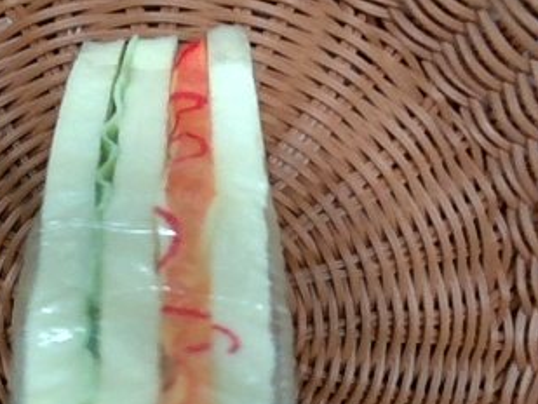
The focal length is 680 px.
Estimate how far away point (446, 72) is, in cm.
19.4
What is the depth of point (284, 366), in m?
0.135
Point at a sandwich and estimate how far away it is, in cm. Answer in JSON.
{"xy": [150, 324], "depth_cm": 13.1}
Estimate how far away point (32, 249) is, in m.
0.147
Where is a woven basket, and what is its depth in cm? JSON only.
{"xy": [477, 148], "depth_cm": 20.4}
